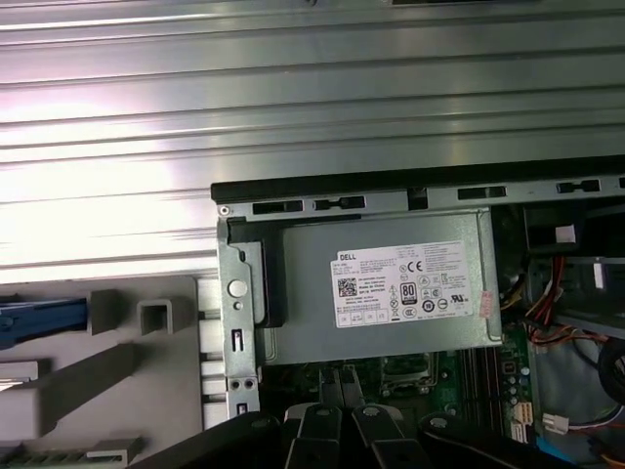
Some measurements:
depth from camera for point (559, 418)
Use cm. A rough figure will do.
35

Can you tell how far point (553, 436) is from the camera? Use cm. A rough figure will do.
36

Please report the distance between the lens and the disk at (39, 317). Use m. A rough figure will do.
0.27

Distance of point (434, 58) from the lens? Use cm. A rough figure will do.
39

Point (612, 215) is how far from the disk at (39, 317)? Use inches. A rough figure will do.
16

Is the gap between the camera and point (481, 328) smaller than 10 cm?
no

